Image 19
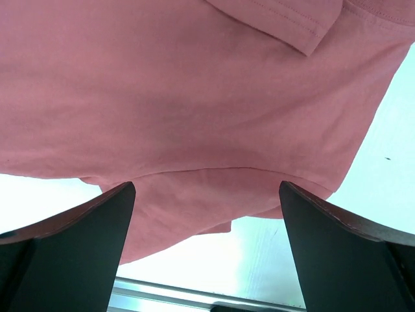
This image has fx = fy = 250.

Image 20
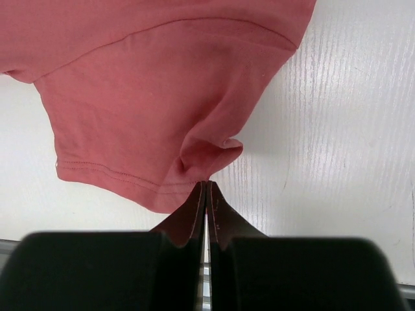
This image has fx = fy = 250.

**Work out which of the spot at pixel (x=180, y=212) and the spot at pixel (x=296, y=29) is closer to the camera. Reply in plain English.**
Going with the spot at pixel (x=180, y=212).

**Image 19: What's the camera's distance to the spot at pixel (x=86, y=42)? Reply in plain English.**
Approximately 8.0 in.

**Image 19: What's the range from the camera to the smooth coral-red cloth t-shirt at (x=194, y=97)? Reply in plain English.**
It's 8.3 in away.

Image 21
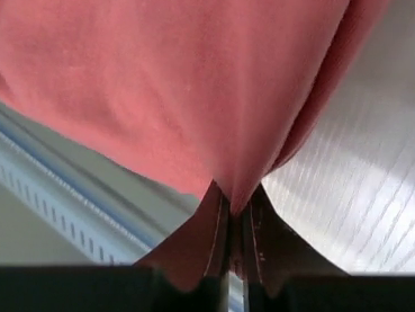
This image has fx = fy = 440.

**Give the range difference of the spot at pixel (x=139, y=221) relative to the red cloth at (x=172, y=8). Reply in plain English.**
5.0 in.

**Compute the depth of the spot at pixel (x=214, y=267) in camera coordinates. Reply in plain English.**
Around 3.1 in.

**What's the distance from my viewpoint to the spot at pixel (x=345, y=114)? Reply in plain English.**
Somewhere near 6.2 in.

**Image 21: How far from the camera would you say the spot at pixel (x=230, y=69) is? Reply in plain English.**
Around 5.6 in.

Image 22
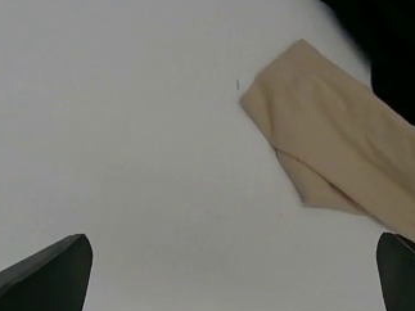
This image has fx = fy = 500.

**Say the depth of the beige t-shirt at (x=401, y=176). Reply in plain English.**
Maybe 18.8 in.

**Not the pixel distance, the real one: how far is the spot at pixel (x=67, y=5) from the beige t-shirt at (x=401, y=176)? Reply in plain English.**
The distance is about 14.7 in.

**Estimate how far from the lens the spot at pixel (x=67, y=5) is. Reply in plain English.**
The spot at pixel (x=67, y=5) sits about 20.6 in away.

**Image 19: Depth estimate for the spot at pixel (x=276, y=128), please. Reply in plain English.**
Estimated at 8.3 in.

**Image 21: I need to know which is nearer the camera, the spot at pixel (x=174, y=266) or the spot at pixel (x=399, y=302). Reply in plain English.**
Pretty sure it's the spot at pixel (x=399, y=302).

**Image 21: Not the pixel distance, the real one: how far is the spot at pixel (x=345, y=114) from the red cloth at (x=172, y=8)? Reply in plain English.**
Looks like 2.9 in.

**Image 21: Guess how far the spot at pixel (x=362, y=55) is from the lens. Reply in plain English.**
Approximately 5.7 in.

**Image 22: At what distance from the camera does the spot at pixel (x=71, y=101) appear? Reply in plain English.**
That's 18.6 in.

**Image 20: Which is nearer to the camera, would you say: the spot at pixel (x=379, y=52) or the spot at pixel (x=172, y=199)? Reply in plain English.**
The spot at pixel (x=379, y=52) is nearer.

